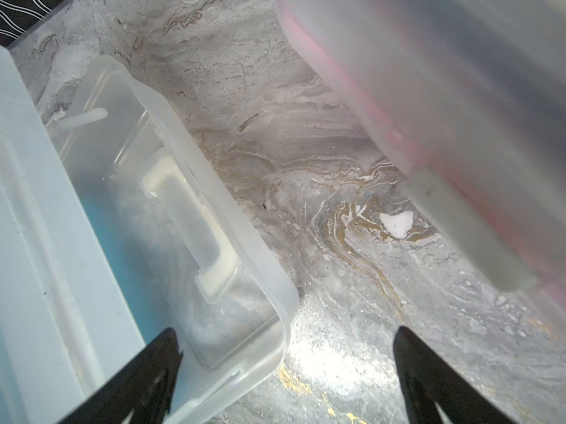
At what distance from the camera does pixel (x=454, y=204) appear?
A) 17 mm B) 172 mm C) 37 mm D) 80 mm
D
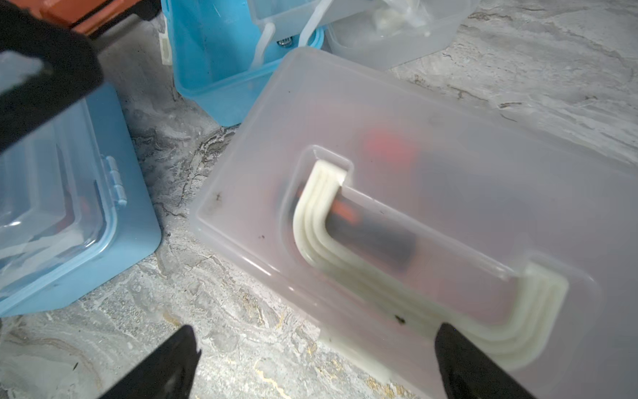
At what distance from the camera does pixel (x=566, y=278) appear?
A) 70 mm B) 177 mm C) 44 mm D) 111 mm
D
